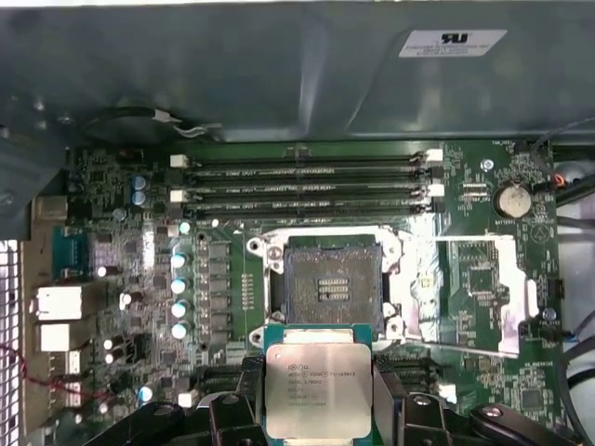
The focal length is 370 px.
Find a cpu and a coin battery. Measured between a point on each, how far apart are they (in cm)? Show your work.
Cpu: pixel (318, 393), depth: about 14.7 cm
Coin battery: pixel (510, 197), depth: about 22.4 cm
Gap across the image: about 14.9 cm
Depth gap = 22.4 - 14.7 = 7.7 cm
Total distance = sqrt(gap across the image^2 + depth gap^2) = sqrt(14.9^2 + 7.7^2) = 16.8 cm
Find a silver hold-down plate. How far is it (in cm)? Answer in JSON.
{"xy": [509, 288], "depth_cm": 18.4}
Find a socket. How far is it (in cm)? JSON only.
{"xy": [334, 283], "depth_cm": 22.2}
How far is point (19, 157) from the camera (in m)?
0.151
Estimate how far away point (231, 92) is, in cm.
15.7
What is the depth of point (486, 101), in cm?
17.3
